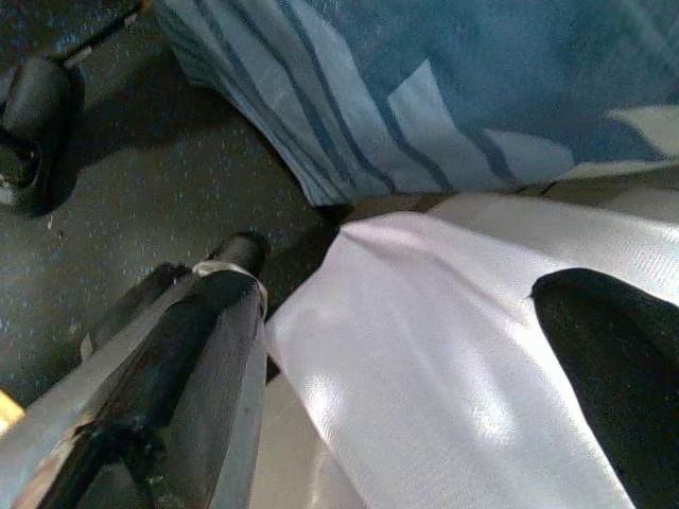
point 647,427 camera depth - 0.068 m
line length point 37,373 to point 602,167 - 0.689 m
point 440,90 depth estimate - 0.204 m
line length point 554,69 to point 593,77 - 0.014 m
